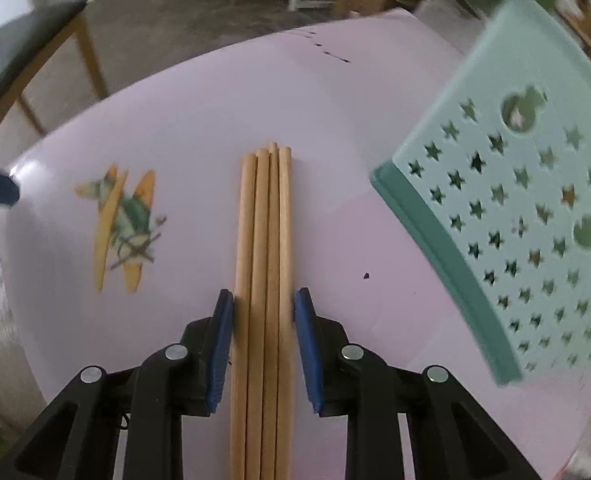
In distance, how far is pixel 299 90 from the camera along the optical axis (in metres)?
0.20

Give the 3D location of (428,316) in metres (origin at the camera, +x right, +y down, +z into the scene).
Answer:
(0.082, 0.046, 0.157)

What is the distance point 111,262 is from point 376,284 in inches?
5.62

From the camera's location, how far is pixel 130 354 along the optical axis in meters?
0.11

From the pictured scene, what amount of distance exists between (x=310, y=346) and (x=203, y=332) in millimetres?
35

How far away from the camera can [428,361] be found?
148mm

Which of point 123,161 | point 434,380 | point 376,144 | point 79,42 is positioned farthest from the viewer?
point 79,42

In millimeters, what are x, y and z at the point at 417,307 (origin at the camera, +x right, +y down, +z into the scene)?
(73, 40, 157)

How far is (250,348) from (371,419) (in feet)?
0.26

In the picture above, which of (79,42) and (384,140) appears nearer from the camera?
(384,140)

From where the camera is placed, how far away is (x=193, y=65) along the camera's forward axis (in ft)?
0.61

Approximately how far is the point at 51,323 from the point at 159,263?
72 mm

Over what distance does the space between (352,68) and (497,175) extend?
17.7cm

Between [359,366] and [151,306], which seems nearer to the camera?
[359,366]

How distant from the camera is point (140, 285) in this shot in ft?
0.41

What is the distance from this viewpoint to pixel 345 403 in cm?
6.9

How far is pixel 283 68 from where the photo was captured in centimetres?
20.3

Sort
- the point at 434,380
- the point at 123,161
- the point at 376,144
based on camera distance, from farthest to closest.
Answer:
the point at 376,144
the point at 123,161
the point at 434,380

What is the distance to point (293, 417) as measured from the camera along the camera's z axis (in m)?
0.12

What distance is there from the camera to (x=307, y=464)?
0.375ft

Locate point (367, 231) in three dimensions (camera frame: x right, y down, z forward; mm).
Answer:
(43, -5, 166)

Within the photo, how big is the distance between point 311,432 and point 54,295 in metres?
0.15

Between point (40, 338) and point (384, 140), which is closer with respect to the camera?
point (40, 338)
